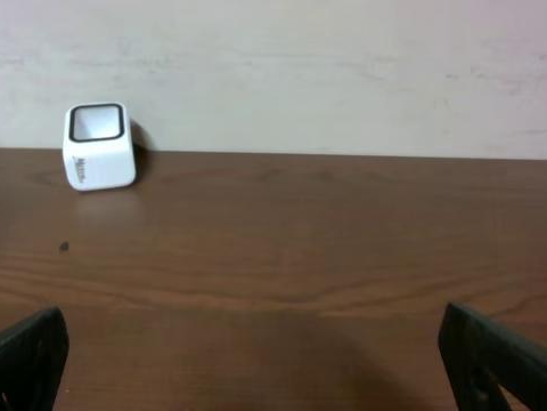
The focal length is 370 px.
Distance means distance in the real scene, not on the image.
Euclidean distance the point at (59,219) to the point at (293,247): 11.0 inches.
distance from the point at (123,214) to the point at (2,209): 6.1 inches.
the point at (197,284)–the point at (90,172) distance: 9.4 inches.
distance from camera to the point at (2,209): 17.2 inches.
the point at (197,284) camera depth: 13.4 inches.
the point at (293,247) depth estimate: 15.5 inches.
